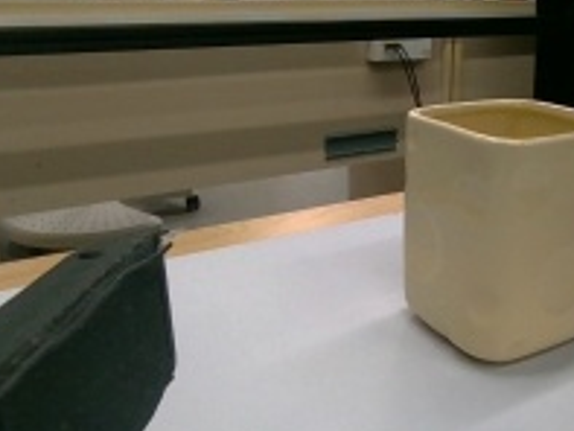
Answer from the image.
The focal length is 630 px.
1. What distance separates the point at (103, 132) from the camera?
1.41 meters
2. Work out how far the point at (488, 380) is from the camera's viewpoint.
0.28 meters
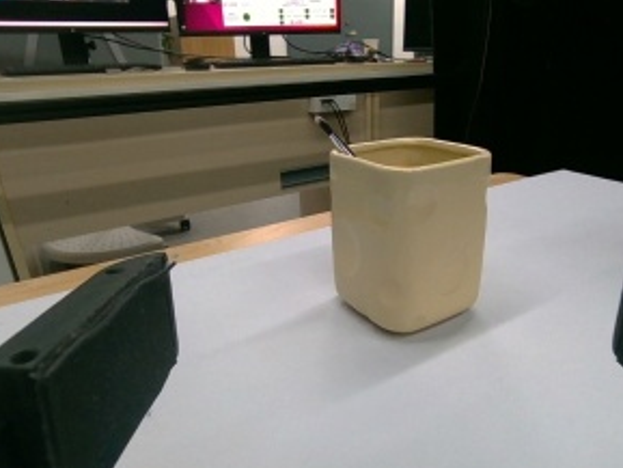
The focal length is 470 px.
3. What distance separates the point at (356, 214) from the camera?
0.29 meters
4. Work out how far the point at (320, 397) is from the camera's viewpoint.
0.25 meters
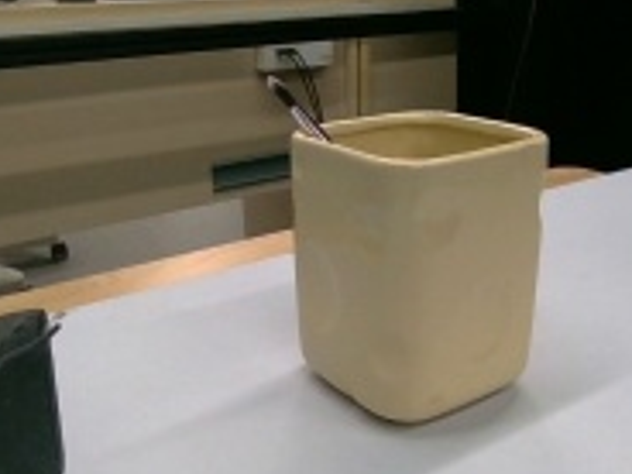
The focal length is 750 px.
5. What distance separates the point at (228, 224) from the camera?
2.35 meters
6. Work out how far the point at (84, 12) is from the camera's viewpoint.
1.31 meters
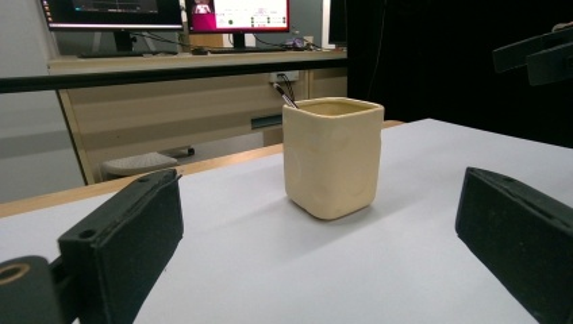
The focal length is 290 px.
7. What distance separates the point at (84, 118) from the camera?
1.18 meters
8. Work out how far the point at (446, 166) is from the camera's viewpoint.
0.42 meters
